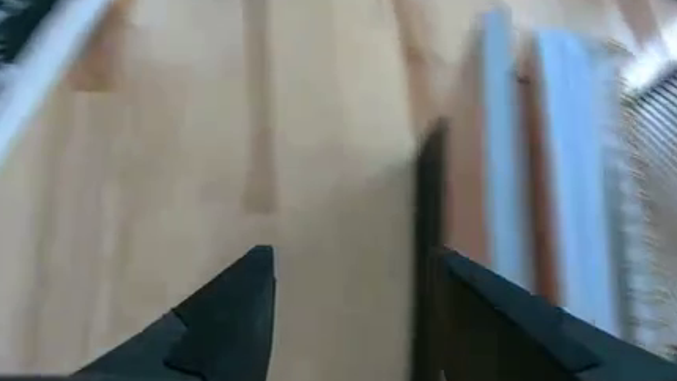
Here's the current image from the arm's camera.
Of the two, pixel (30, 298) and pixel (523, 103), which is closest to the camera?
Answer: Pixel (523, 103).
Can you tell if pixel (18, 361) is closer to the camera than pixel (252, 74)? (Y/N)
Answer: Y.
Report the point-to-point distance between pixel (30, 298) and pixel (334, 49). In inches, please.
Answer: About 9.5 inches.
